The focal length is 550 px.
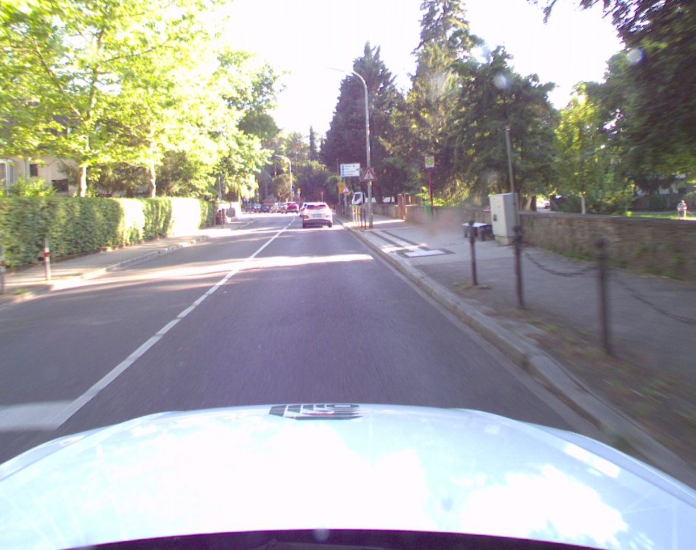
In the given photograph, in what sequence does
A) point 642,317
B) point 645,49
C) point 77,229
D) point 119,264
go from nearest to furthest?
point 642,317, point 645,49, point 119,264, point 77,229

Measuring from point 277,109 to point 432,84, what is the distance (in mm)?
21013

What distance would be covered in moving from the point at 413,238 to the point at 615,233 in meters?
9.53

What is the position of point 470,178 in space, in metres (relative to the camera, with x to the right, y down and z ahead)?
(5.57, -4.50, 25.67)

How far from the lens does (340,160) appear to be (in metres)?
59.8

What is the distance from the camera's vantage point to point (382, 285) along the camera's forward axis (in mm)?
10446

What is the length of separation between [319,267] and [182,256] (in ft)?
23.4

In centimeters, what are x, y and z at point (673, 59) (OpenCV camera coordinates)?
(677, -449, 1160)

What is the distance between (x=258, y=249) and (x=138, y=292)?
29.4 feet

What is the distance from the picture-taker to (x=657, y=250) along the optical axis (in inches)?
346

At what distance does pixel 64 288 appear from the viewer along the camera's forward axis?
1199 cm

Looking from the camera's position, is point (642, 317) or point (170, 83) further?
point (170, 83)

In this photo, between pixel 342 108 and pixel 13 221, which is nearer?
pixel 13 221

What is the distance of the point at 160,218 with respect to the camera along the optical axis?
26007 mm

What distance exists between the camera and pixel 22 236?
1352cm

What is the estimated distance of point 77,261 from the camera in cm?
1656

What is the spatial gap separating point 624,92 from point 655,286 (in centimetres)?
561

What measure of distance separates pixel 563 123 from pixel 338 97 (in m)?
43.3

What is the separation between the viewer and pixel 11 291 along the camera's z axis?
10.8 m

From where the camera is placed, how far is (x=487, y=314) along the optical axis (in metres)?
7.10

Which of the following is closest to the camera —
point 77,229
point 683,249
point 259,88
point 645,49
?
point 683,249

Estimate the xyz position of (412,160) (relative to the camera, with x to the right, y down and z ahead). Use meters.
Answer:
(3.33, -6.10, 29.20)

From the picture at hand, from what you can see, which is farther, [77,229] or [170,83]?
[170,83]
